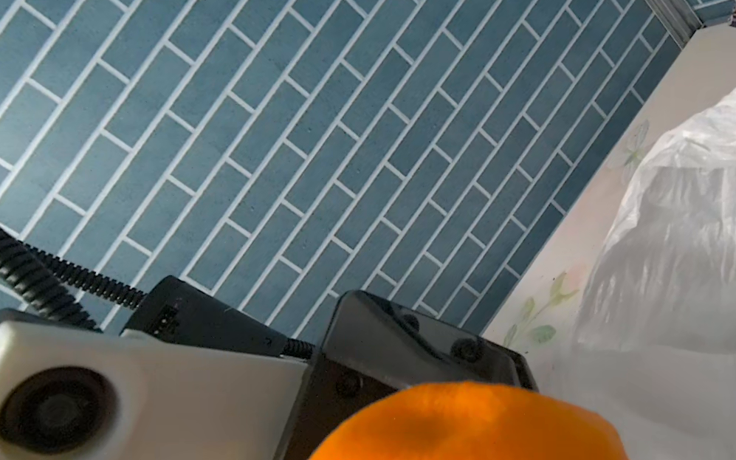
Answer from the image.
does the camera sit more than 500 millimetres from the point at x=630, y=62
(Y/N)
Y.

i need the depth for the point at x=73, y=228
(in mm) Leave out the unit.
702

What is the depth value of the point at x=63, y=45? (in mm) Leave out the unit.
669

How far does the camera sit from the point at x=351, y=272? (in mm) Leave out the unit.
750

